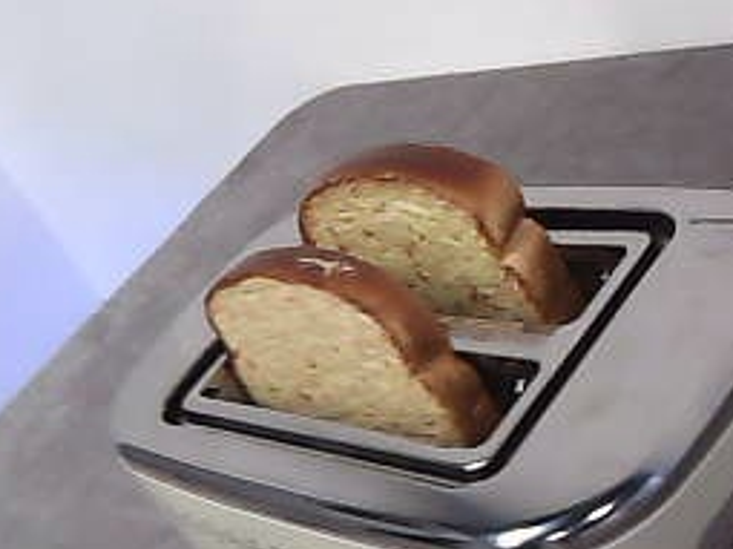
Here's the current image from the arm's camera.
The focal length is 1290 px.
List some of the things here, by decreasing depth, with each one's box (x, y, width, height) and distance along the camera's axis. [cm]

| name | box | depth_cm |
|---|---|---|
| bread slice | [299, 144, 285, 181] | 44.3 |
| bread slice | [207, 247, 293, 199] | 44.2 |

